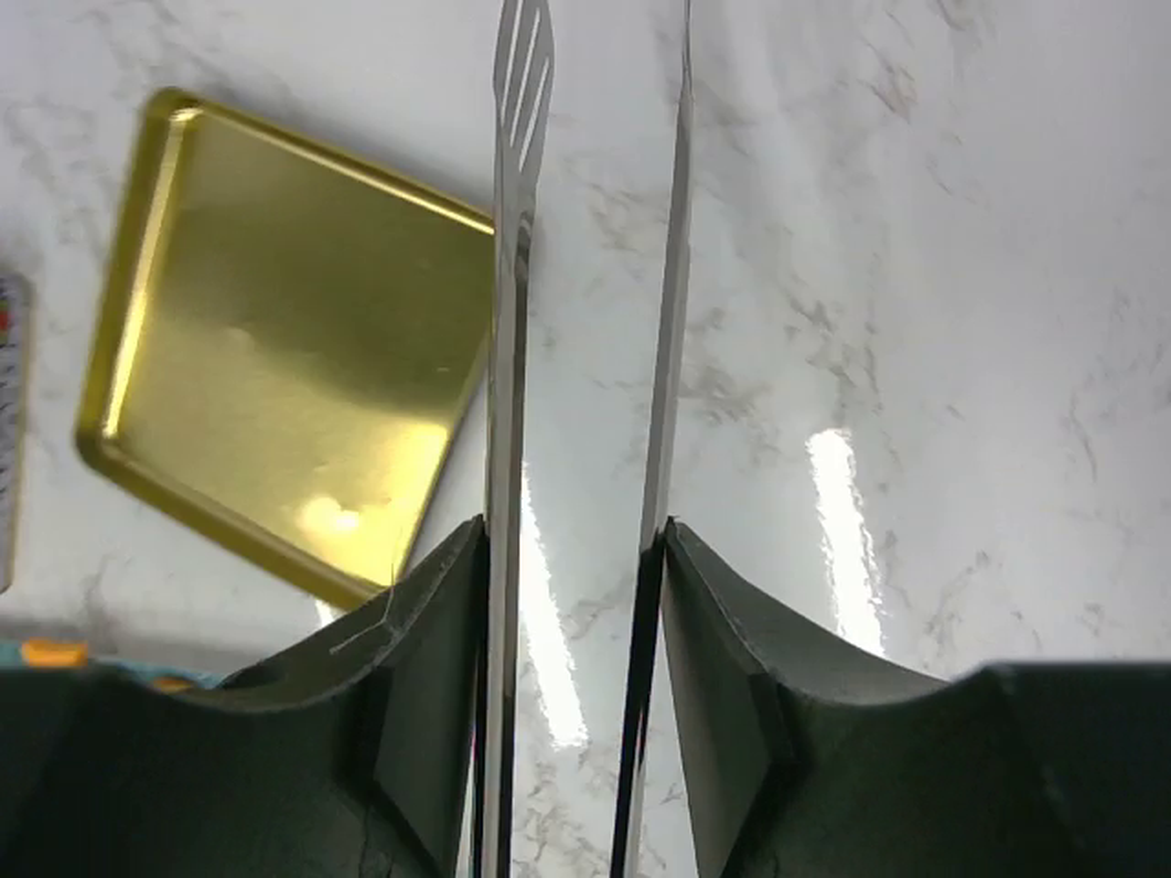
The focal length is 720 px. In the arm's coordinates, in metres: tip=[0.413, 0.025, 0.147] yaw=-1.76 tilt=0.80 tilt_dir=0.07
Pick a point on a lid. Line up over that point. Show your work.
Lid: pixel (275, 421)
Where the gripper would land: (662, 463)
Offset right in the image ≈ -0.170 m
Offset up in the image ≈ 0.013 m
Image right, in the arm's axes = (cos(yaw), sin(yaw)) = (cos(-1.76), sin(-1.76)) = (-0.188, -0.982)
Image up, in the arm's axes = (-sin(yaw), cos(yaw)) = (0.982, -0.188)
Move = offset right × image right + offset up × image up = -0.170 × (-0.188, -0.982) + 0.013 × (0.982, -0.188) = (0.045, 0.164) m
Target = tip + move = (0.413, 0.025) + (0.045, 0.164) = (0.458, 0.189) m
Distance to move = √(0.045² + 0.164²) = 0.170 m
Already lined up (within 0.02 m)? 0.170 ≥ 0.02, so no
